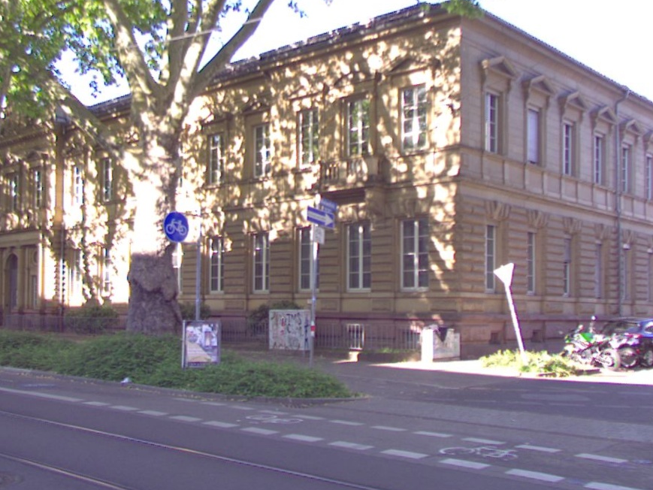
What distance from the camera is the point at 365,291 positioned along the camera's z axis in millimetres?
25312

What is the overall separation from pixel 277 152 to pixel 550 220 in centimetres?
999

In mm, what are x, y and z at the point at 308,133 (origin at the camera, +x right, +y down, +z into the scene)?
(-695, -3876, 27122)

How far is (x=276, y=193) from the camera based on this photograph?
27607 millimetres

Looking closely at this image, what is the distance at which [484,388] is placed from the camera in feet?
52.0

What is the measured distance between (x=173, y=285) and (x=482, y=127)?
40.4 feet

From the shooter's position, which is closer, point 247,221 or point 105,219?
point 247,221

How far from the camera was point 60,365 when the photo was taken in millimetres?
15940

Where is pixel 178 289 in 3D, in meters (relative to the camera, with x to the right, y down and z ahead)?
(-3.32, 0.96, 16.54)

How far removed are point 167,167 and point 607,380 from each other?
1202 cm

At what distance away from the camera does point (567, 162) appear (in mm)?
29241

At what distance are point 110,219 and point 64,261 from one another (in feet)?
13.5

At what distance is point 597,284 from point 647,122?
8667 mm

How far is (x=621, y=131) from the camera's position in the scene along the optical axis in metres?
32.3

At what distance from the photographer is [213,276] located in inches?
1222

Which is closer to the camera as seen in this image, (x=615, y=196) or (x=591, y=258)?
(x=591, y=258)

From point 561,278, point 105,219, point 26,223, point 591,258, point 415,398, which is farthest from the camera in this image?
point 26,223

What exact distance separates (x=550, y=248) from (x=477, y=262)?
4.95 meters

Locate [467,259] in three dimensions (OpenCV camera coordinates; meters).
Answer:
(4.20, 0.45, 22.98)

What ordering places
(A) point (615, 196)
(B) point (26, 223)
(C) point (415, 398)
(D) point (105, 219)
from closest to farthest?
(C) point (415, 398) < (A) point (615, 196) < (D) point (105, 219) < (B) point (26, 223)

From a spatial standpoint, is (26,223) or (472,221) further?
(26,223)

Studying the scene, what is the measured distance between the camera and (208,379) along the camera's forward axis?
524 inches

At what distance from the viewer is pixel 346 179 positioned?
81.2ft
